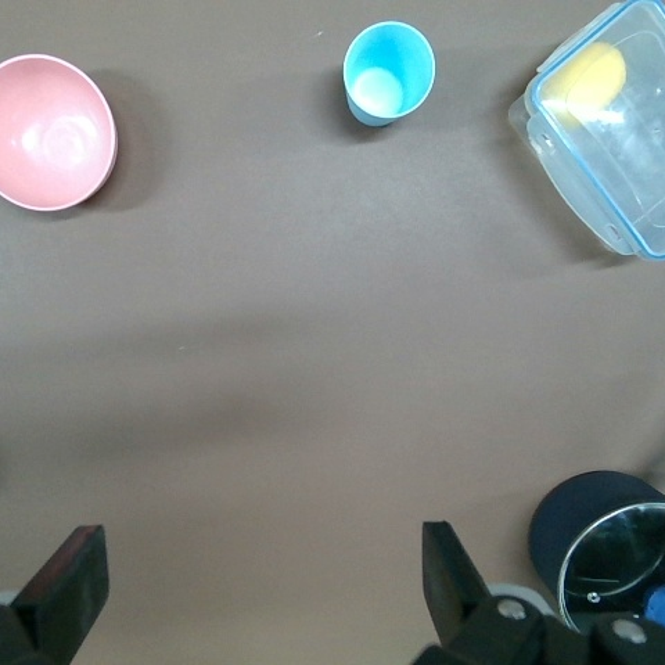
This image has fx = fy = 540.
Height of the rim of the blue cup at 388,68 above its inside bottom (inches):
2.0
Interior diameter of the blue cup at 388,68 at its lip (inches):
2.9
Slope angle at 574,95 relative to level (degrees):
18
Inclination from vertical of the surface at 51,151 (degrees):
76
